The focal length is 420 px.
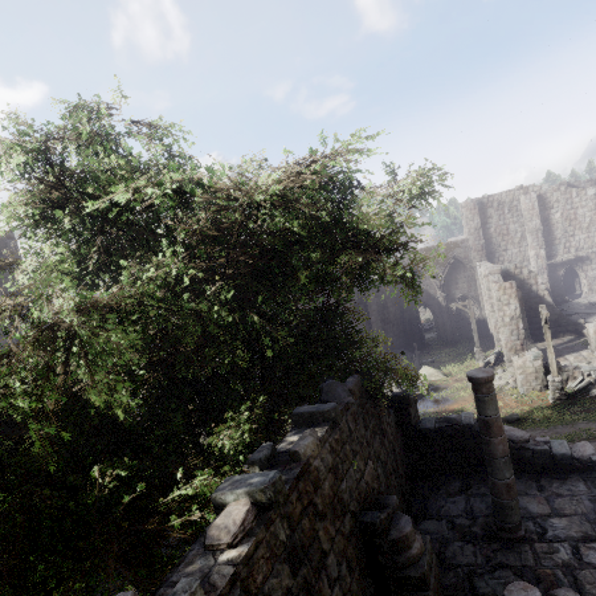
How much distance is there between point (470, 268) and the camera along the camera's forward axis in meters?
40.5

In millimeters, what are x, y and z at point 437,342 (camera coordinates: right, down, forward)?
(14066, 4459, 41705)

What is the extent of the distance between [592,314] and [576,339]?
3501mm

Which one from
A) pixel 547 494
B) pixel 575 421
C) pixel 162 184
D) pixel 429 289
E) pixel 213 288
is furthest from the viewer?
pixel 429 289

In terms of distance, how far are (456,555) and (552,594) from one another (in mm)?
2349

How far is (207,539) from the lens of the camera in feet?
14.6

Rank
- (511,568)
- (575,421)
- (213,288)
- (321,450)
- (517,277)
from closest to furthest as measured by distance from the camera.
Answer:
(321,450)
(213,288)
(511,568)
(575,421)
(517,277)

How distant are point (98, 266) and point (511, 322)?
80.2 ft

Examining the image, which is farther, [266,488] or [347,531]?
[347,531]

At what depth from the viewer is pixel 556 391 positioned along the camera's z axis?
19.9 metres

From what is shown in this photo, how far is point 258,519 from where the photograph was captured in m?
4.74

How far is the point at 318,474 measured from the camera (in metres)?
6.22

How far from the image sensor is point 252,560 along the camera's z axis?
14.1ft

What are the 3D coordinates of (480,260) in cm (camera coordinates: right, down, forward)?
(1760, -362, 4004)

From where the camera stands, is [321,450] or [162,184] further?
[321,450]

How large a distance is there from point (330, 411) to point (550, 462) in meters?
8.20

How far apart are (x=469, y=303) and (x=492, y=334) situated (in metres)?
7.80

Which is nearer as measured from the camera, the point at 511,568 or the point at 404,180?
the point at 511,568

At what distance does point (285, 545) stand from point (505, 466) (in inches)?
259

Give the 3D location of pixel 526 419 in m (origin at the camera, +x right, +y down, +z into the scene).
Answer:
(10.45, 5.53, 18.71)

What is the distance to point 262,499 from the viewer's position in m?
4.86

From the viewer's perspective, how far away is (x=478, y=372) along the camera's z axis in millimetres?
9380

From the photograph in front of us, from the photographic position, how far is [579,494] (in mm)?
10358
